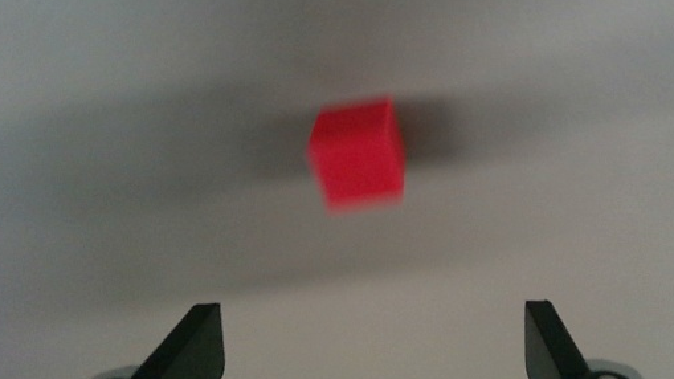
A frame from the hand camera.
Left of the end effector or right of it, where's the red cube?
left

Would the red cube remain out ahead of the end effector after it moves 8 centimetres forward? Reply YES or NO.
NO.

